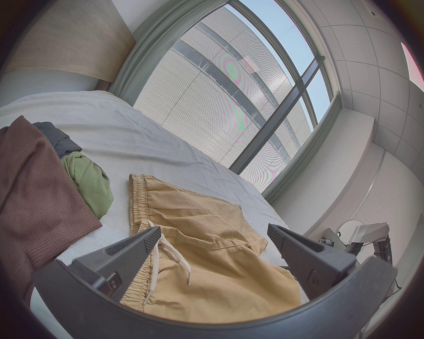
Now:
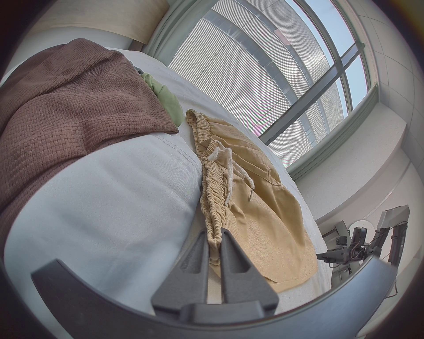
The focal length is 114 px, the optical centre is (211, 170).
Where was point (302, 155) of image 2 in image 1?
[276, 177]
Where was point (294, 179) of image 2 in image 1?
[271, 201]
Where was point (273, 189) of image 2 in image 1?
[228, 252]
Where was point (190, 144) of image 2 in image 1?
[126, 222]
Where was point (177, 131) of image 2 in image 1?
[99, 226]
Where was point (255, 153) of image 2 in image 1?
[199, 222]
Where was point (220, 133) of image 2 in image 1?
[157, 205]
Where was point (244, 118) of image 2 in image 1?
[213, 151]
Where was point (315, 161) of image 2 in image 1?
[289, 179]
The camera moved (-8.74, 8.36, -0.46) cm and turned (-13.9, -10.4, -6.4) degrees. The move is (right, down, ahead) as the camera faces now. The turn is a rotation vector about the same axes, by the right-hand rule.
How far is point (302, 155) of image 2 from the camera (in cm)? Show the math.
Same point in image 1: (276, 177)
Lens distortion: too large to triangulate
Depth by eye ≈ 140.6 cm
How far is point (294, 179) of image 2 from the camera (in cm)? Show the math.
Same point in image 1: (271, 201)
Lens distortion: too large to triangulate
Depth by eye ≈ 163.9 cm
